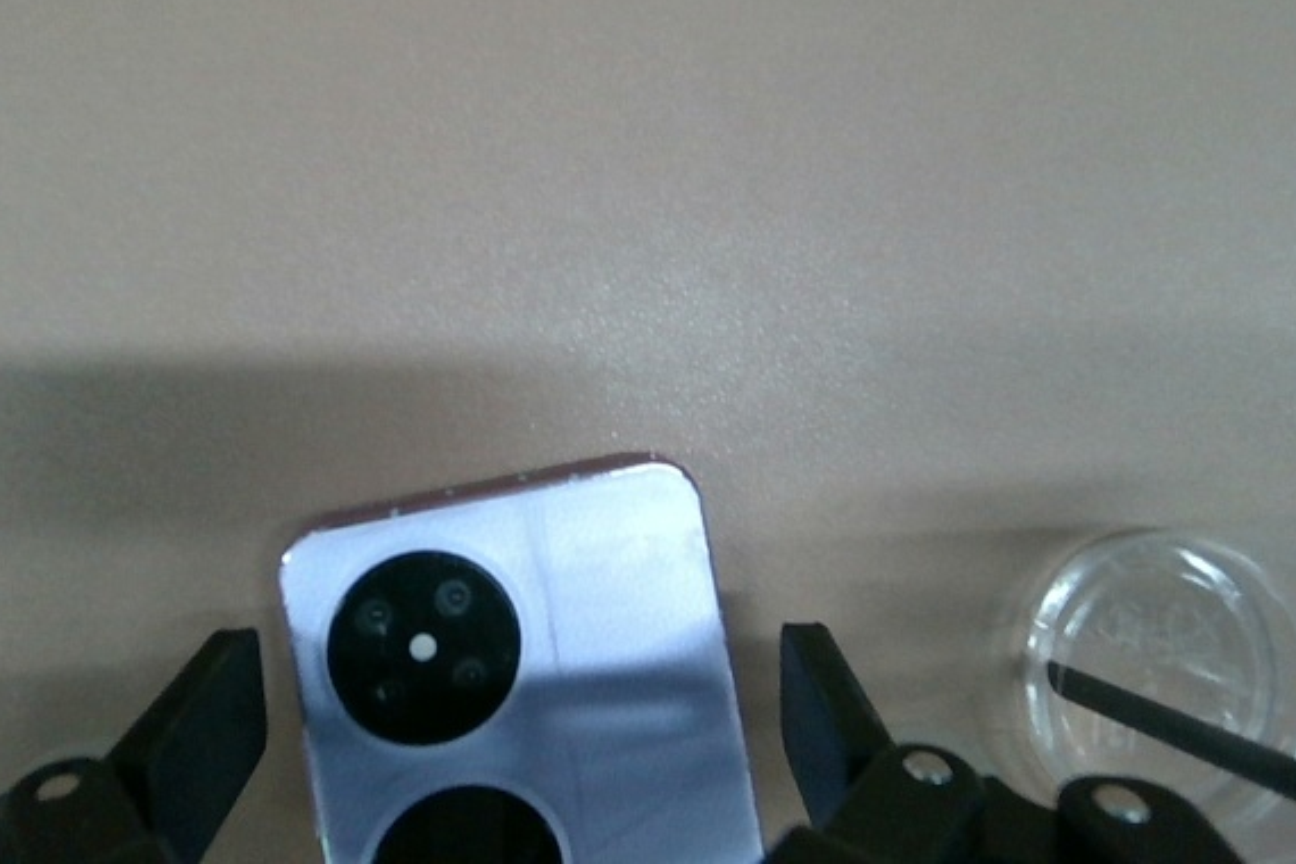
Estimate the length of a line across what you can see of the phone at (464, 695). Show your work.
True size ≈ 7.3 cm
Opposite edges: (305, 721), (727, 653)
Size in the image = √((727 - 305)² + (721 - 653)²) = 427 px
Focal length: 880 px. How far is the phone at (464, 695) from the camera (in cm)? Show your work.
Depth = focal length × true size / size in the image = 880 × 7.3 / 427 = 15.0 cm
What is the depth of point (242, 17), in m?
0.167
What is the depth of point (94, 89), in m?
0.162
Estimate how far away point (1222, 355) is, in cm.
18.7
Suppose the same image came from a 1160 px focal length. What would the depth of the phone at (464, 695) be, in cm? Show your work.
Depth = focal length × true size / size in the image = 1160 × 7.3 / 427 = 19.8 cm
